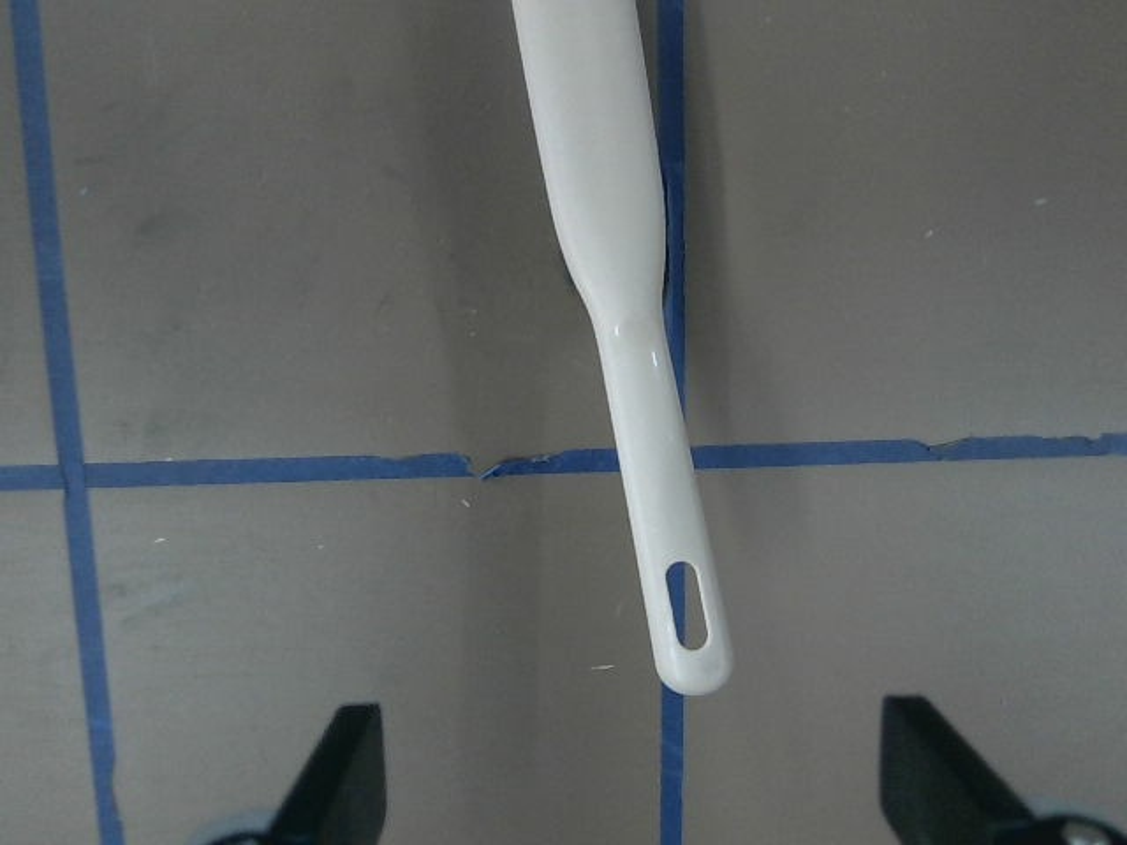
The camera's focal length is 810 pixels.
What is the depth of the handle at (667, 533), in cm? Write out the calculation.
Physical span: about 12.2 cm
Edge pixels: (624, 318), (700, 693)
Span in pixels = sqrt((700 - 624)^2 + (693 - 318)^2) = 383 px
Depth = focal length * physical span / span in pixels = 810 * 12.2 / 383 = 25.8 cm
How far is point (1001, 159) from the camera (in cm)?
32.6
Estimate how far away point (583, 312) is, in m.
0.32
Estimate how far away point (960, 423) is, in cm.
34.2
